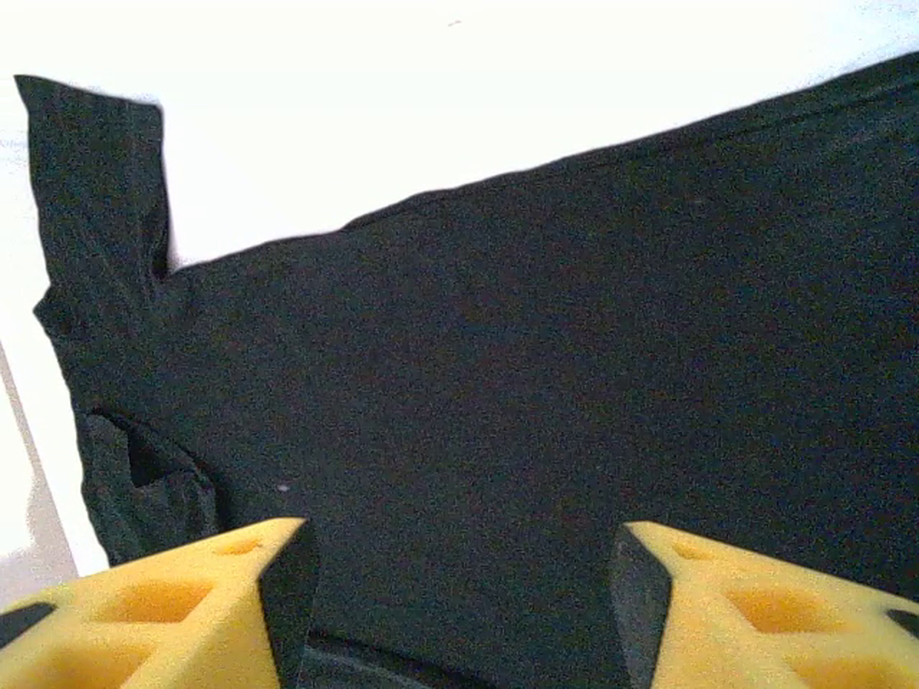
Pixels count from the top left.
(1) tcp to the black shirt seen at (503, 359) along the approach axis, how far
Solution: About 5.6 inches
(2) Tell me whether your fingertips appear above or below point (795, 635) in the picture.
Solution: Above
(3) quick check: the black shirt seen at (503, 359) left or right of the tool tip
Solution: Right
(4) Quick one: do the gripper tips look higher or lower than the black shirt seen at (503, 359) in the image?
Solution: Lower
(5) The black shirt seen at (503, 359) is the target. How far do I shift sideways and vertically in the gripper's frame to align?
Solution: Right by 0.7 inches and down by 1.6 inches
